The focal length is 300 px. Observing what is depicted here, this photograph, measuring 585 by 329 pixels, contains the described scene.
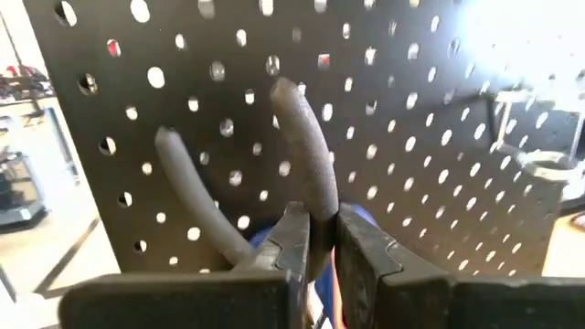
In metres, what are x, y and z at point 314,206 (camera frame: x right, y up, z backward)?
(0.006, -0.013, -0.097)

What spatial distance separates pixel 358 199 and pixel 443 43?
3.77 inches

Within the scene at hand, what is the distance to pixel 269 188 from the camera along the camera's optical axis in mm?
153

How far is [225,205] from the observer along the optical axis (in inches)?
5.88

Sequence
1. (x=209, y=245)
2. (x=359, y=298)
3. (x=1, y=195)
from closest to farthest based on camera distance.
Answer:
(x=359, y=298)
(x=209, y=245)
(x=1, y=195)

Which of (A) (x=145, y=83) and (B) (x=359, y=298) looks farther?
(A) (x=145, y=83)

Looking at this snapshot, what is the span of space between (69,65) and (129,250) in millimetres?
86

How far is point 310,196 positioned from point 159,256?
0.313ft

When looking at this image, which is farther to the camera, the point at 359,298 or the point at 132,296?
the point at 359,298

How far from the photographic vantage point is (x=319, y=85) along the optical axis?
14.5 cm

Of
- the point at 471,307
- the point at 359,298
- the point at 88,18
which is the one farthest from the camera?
the point at 88,18

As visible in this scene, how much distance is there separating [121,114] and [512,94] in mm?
214

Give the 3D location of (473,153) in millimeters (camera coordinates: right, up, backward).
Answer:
(112, 9, -184)

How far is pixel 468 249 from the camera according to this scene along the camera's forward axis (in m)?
0.209

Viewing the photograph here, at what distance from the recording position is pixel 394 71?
0.503 feet

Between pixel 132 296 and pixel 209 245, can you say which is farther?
pixel 209 245

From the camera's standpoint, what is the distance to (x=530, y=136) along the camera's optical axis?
19.3cm

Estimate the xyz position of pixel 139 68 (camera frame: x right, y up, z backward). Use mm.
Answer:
(-65, 41, -122)

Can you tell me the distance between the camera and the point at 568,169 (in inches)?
7.58

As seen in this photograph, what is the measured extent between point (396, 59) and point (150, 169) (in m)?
0.132

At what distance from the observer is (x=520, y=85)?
178 mm

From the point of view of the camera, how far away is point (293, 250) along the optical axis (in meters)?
0.069

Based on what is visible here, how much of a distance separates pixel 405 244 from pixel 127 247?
0.524 feet
